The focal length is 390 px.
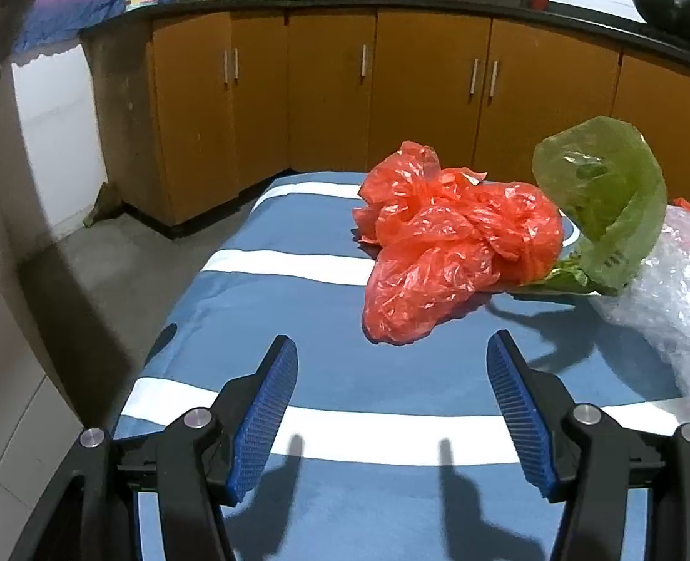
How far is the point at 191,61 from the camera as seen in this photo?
3.203ft

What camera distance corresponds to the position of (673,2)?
57.5 cm

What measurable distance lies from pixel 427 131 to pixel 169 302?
3.119 ft

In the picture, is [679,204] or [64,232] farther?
[64,232]

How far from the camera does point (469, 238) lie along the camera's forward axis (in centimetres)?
23.4

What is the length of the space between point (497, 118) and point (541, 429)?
112.6 centimetres

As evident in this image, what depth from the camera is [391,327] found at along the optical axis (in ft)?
0.72

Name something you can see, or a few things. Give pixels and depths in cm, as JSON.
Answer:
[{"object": "green plastic bag", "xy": [614, 205], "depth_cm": 14.8}, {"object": "crumpled red plastic bag", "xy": [451, 236], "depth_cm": 23.0}]

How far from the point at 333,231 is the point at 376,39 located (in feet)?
3.41

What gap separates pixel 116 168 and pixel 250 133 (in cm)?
59.0

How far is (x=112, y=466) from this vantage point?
66mm

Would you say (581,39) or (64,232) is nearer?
(581,39)

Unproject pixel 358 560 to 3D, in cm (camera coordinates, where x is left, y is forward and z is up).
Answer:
(-0.1, 12.6, -11.4)

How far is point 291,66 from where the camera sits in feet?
4.22

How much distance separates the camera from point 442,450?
16.7 centimetres

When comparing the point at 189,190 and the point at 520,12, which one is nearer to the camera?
the point at 520,12

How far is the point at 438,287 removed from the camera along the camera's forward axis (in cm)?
22.5

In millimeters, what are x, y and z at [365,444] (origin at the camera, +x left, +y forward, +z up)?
(-8, 173, -78)
